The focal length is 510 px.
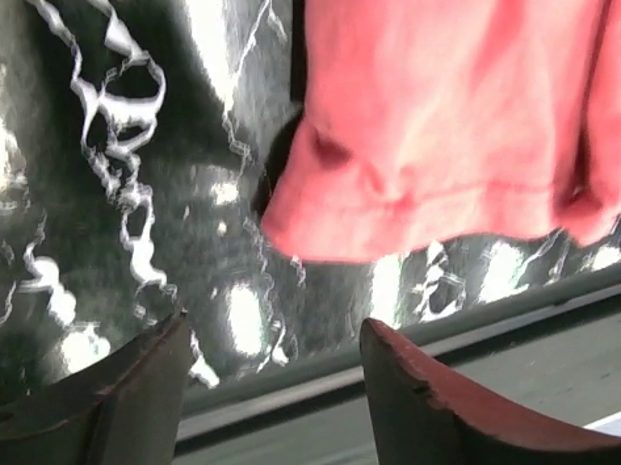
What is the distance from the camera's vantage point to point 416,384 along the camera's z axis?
94 mm

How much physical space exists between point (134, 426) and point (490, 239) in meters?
0.20

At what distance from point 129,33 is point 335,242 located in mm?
96

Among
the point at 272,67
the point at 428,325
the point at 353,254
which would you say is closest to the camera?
the point at 272,67

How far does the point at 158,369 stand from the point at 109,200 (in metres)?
0.08

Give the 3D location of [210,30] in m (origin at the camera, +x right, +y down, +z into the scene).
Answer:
(-0.030, -0.060, 0.155)

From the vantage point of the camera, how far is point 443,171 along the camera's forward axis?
206 mm

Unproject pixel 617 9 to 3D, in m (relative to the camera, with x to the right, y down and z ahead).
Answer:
(0.107, -0.077, 0.188)

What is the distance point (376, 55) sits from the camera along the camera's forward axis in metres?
0.16

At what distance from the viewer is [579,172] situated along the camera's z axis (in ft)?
0.73

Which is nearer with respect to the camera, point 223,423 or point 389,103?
point 389,103

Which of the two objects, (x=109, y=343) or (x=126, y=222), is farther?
(x=109, y=343)

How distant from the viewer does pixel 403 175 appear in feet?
0.65

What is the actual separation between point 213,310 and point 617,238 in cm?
22.7

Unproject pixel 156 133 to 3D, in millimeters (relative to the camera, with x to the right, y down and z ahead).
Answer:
(-50, -32, 164)

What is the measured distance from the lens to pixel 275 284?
8.43 inches

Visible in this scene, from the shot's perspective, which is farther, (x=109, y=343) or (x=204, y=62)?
(x=109, y=343)

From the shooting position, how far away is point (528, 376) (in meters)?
0.33

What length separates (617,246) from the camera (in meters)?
0.29

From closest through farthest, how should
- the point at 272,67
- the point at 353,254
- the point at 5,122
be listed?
the point at 5,122 < the point at 272,67 < the point at 353,254

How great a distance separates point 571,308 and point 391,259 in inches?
5.87

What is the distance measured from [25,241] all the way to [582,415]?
1.283 feet

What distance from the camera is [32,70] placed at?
0.465 feet
